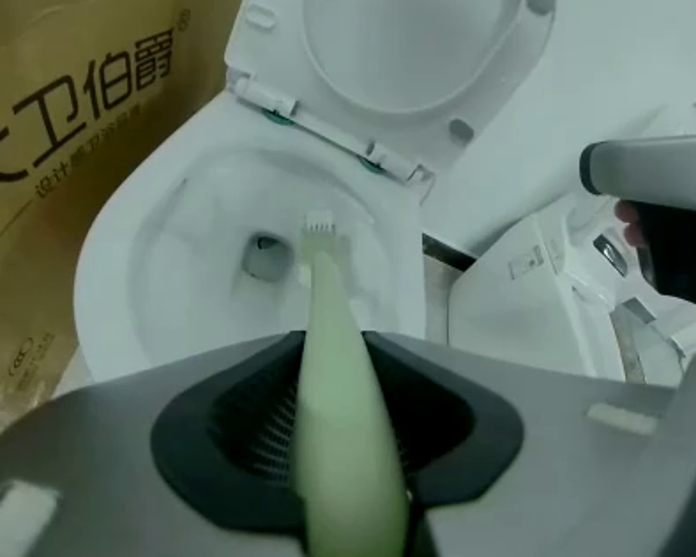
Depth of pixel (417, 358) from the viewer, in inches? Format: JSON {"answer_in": 3.9}
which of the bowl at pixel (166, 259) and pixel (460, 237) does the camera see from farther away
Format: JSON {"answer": "pixel (460, 237)"}
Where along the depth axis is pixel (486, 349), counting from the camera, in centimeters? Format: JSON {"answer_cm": 71.9}
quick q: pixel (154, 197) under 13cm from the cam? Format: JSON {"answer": false}
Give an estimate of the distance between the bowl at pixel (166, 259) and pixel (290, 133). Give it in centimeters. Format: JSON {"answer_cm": 23.5}
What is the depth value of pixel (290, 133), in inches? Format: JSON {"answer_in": 13.1}
